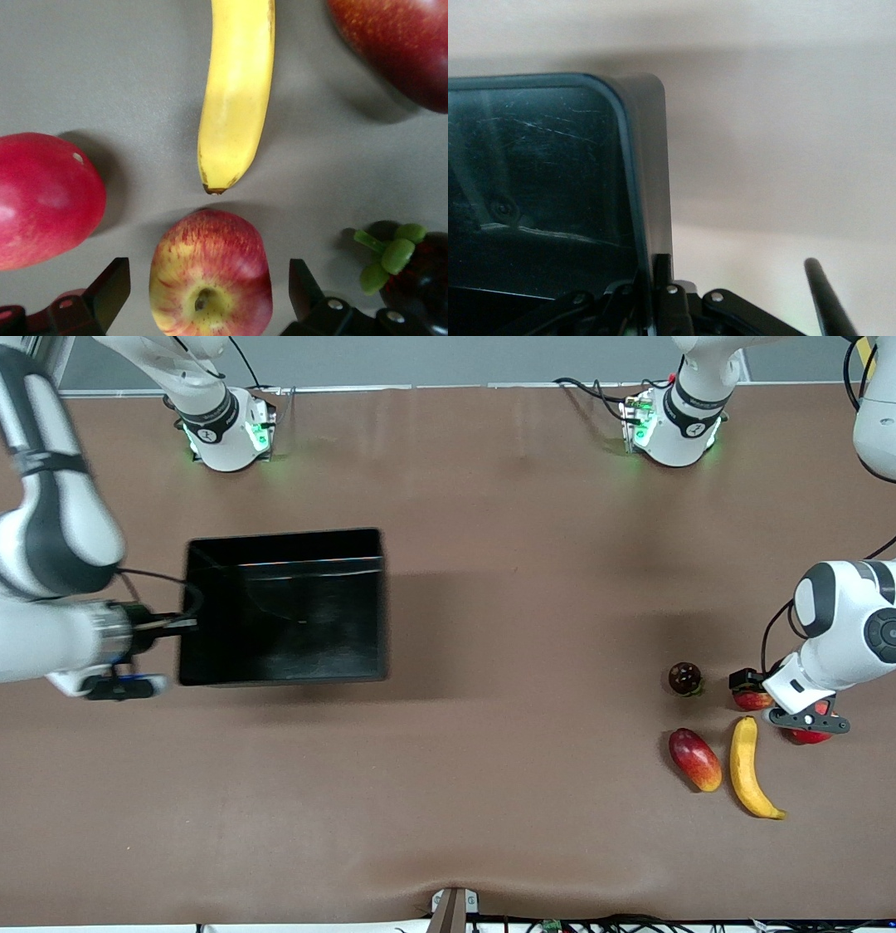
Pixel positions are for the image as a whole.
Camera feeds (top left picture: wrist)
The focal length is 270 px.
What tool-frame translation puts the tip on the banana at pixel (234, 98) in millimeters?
Right 14 mm, up 102 mm and back 13 mm
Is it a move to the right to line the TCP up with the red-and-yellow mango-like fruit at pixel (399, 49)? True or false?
True
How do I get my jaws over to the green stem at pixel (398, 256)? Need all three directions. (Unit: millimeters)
Right 109 mm, up 14 mm and back 9 mm
